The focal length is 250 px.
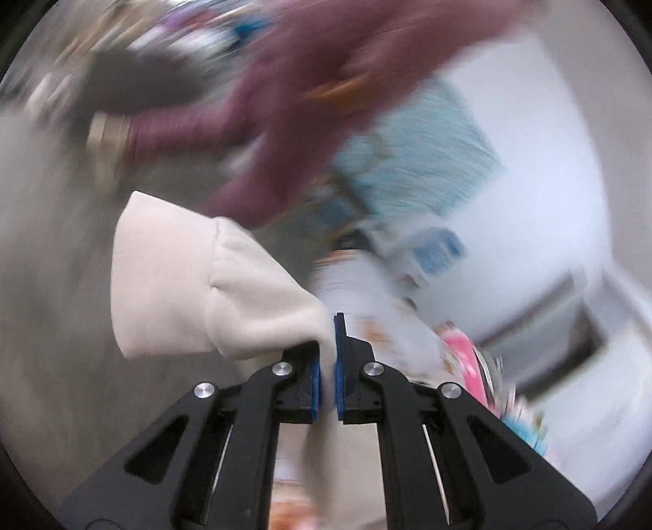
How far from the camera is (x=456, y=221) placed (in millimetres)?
1882

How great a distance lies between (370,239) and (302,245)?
0.718 meters

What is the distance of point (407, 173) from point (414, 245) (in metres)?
0.589

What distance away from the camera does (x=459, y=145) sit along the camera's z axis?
158.6 cm

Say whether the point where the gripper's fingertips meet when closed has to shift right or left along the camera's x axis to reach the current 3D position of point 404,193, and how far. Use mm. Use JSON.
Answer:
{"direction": "right", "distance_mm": 597}

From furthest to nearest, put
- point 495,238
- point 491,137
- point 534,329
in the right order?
point 534,329, point 495,238, point 491,137

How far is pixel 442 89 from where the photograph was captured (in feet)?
4.578

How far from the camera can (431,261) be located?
1886mm

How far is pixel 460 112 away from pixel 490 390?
71.93 inches

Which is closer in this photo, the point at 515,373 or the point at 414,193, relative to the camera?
the point at 414,193

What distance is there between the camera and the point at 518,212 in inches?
68.87

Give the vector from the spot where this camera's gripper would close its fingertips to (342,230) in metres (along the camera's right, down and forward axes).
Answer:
(0.108, -0.257, 1.717)

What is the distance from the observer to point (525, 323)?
2.097 meters

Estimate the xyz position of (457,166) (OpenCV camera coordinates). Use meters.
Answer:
(1.012, -0.732, 1.666)

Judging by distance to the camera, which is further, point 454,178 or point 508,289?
point 508,289

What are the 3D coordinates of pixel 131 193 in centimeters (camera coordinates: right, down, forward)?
(-69.0, -23.5, 65.6)

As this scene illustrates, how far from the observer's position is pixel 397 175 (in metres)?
1.774

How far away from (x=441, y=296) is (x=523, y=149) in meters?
1.597

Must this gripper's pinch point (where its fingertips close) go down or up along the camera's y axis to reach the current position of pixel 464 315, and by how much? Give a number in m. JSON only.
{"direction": "down", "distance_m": 0.541}

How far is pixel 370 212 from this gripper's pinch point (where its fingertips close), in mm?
1879

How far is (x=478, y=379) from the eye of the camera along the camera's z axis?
2.499 ft

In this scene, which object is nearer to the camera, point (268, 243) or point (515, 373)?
point (268, 243)

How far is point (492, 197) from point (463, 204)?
0.297 meters

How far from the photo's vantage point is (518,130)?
1.423m

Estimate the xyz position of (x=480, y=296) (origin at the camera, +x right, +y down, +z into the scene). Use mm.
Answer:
(1539, 364, 2180)

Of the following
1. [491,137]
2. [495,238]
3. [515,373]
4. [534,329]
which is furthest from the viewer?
[515,373]

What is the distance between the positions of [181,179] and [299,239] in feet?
2.653
